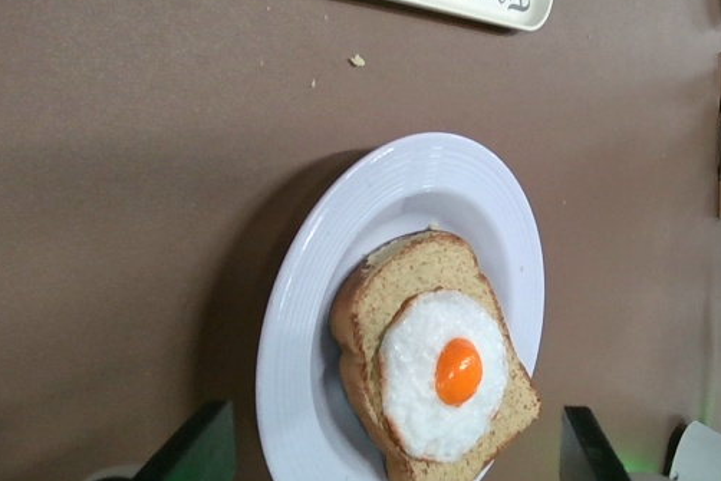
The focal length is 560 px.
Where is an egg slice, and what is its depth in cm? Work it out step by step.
Pixel: (443, 348)
Edge pixels: (443, 290), (443, 460)
Apparent span = 460 - 290 = 170 px
Actual span: about 8.9 cm
Depth = focal length * actual span / apparent span = 560 * 8.9 / 170 = 29.3 cm
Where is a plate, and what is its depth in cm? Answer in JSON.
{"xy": [438, 180], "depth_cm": 29.6}
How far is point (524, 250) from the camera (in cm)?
36.2
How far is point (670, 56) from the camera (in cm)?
61.1
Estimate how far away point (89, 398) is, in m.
0.21
